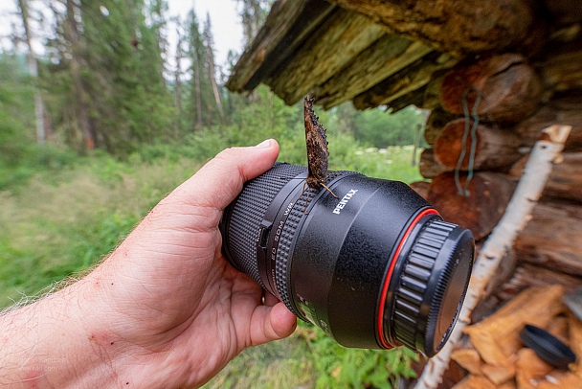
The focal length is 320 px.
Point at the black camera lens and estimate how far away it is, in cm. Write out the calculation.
Location: (352, 256)
Edge pixels: (228, 208), (461, 300)
Apparent size = √((461 − 228)² + (300 − 208)²) = 251 px
True size ≈ 11.9 cm
Depth = focal length × true size / apparent size = 320 × 11.9 / 251 = 15.2 cm
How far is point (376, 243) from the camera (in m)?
0.144
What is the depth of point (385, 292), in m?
0.140
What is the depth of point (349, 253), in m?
0.149
